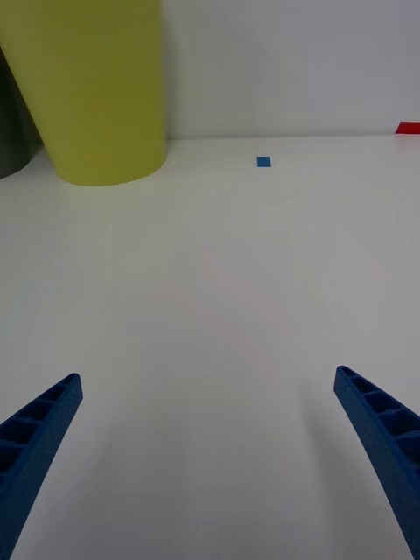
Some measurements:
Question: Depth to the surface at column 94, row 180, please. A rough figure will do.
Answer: Somewhere near 44 cm.

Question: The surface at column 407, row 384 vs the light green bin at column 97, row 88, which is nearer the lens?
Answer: The surface at column 407, row 384 is closer.

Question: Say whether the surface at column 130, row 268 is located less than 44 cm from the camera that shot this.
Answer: Yes.

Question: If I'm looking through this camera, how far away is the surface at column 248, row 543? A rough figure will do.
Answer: Roughly 15 cm.

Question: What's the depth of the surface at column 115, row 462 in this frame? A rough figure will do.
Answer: The camera is 18 cm from the surface at column 115, row 462.

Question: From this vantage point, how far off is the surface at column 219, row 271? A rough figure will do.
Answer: About 30 cm from the camera.

